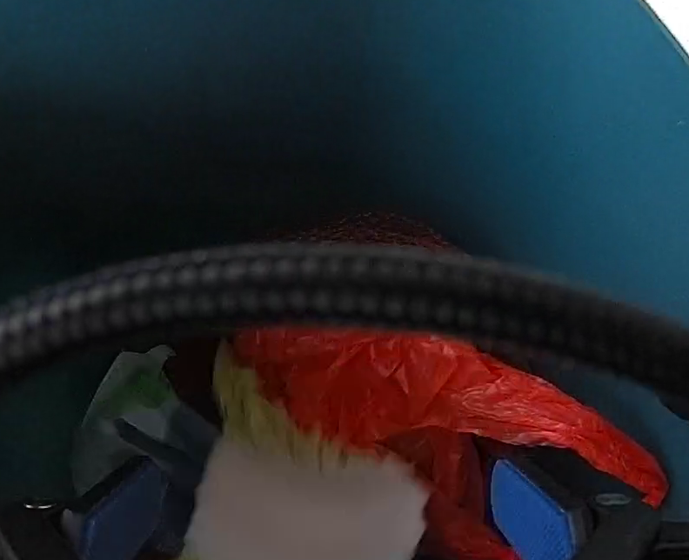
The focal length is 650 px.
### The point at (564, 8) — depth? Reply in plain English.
In this image, the depth of the point at (564, 8) is roughly 11.2 centimeters.

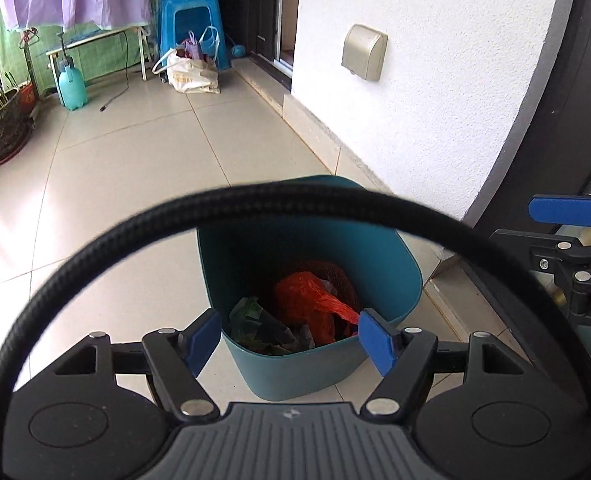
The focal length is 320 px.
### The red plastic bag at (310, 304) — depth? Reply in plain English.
In this image, the depth of the red plastic bag at (310, 304) is roughly 39.2 centimeters.

